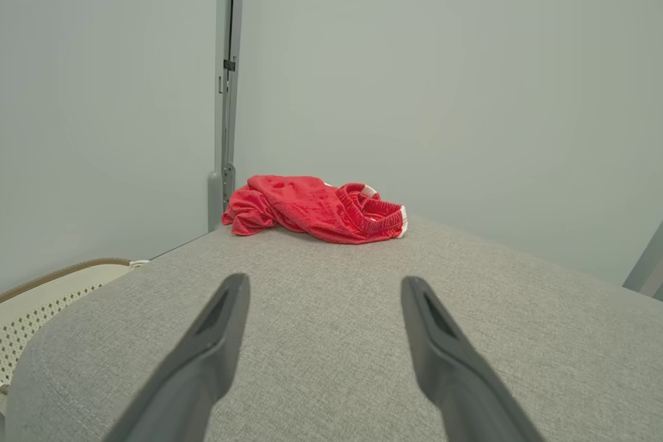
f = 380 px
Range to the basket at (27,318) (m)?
0.628
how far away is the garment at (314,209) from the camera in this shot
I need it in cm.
43.2
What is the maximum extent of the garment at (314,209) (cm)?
21.8
